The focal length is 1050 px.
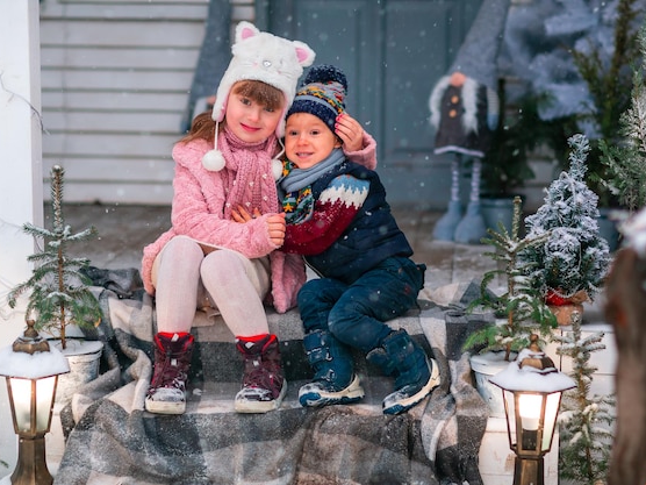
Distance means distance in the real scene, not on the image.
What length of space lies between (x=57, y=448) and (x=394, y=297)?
1.40 m

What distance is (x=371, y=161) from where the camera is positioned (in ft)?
13.8

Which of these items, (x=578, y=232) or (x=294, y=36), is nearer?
(x=578, y=232)

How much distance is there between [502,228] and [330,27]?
393 centimetres

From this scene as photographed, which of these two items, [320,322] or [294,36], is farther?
[294,36]

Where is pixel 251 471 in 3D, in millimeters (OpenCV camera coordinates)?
(-257, 822, 3769)

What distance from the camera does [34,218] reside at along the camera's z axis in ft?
13.9

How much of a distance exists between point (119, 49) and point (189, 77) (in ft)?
1.89

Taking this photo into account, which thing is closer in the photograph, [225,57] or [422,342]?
[422,342]

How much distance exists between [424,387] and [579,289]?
0.79 meters

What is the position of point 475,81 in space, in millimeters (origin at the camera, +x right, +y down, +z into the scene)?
(997, -1047, 6868)

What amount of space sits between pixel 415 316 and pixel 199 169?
1.04 meters

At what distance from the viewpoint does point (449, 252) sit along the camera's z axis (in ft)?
20.7

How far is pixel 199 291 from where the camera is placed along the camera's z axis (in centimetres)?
409

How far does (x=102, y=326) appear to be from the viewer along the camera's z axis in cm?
429

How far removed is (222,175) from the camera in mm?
4200

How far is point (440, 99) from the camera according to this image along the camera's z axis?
22.8 feet

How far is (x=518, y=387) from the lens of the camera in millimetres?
3379

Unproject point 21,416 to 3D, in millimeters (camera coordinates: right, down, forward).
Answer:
(-1038, 600, 3608)

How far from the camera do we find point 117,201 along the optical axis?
25.9 feet

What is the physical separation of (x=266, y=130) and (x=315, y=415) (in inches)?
44.9
